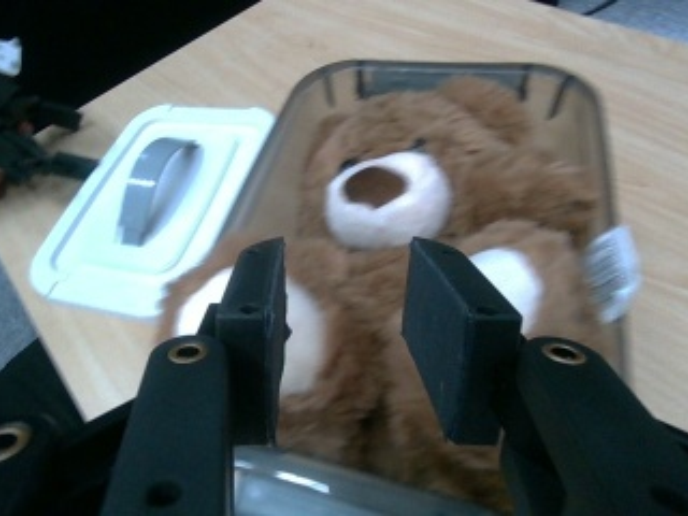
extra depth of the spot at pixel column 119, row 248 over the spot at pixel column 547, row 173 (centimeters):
14.9
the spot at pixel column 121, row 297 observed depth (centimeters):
34.7
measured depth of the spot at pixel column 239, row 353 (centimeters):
7.6
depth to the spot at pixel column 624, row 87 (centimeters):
44.1
